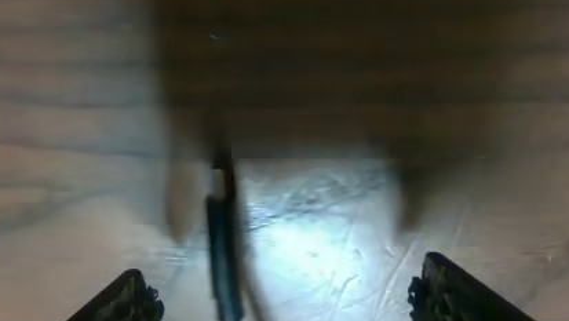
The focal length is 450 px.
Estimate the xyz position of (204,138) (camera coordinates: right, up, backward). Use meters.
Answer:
(-0.018, 0.005, -0.100)

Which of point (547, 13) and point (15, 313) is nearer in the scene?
point (547, 13)

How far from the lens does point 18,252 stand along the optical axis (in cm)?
11.4

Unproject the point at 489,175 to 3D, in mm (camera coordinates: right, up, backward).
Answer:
(46, -3, -102)

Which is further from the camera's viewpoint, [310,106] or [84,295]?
[84,295]

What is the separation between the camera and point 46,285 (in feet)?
0.388

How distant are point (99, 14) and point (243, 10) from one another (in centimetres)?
3.0

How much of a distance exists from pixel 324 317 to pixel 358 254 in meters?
0.022

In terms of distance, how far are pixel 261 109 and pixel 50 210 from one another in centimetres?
5.9

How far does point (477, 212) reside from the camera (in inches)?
4.19

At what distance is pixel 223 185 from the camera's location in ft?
0.344

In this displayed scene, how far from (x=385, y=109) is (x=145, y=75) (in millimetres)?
52

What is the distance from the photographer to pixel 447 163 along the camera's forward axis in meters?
0.102

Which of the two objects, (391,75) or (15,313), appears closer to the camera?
(391,75)

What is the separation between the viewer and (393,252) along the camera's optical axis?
112mm

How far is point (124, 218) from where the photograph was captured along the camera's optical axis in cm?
10.9

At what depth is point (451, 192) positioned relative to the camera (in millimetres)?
104

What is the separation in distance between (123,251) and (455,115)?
0.086 meters

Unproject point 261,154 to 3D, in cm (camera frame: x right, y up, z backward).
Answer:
(-0.5, 0.1, -10.2)

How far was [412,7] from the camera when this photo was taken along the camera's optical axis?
88 mm

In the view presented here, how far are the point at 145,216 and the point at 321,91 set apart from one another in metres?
0.052
